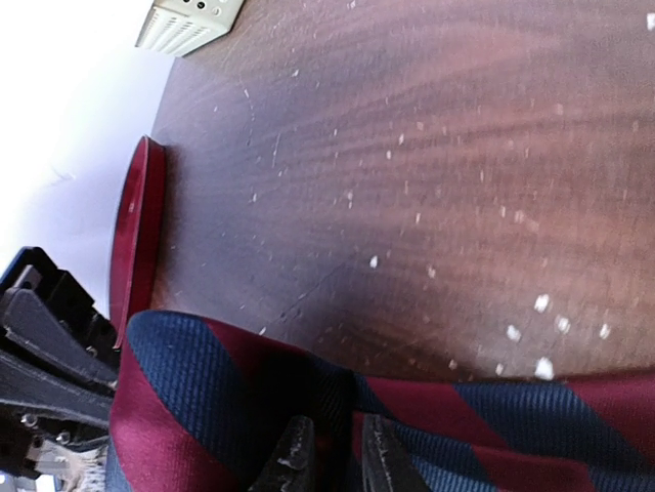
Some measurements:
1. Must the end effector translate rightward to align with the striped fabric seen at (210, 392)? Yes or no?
no
